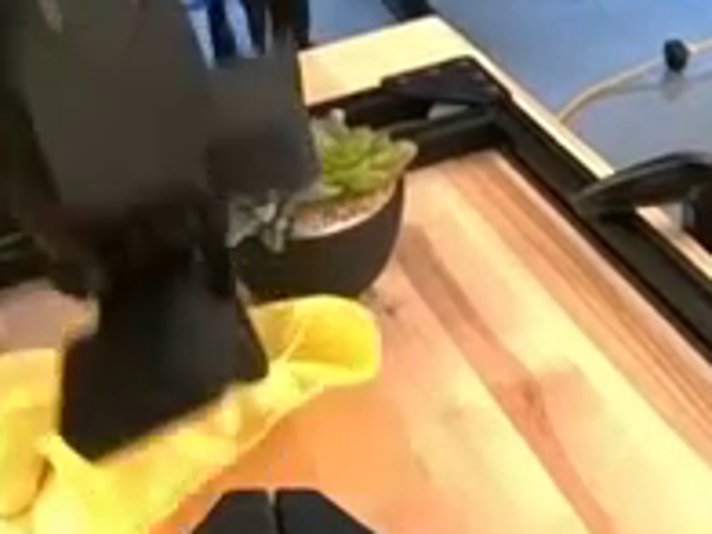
The depth of point (521, 394) is 22in.
Of point (299, 306) and point (681, 136), the camera is farther from point (681, 136).
Comparing point (681, 267) and point (375, 5), the more distant object is point (375, 5).
Comparing point (89, 12) with point (630, 503), the nearer to the camera is point (89, 12).
Measured point to point, point (299, 306) and point (375, 5) are 101in apart.
